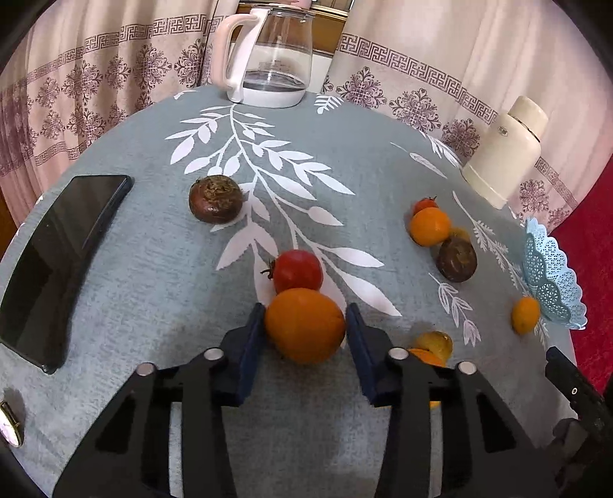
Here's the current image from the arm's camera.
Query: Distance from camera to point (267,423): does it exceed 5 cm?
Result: Yes.
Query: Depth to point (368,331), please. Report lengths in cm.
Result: ~9.3 cm.
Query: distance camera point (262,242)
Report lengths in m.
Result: ~0.159 m.
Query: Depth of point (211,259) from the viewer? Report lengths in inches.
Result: ~5.5 in.
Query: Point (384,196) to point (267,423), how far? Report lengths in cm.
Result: ~22.6 cm.
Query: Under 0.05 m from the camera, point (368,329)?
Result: No.
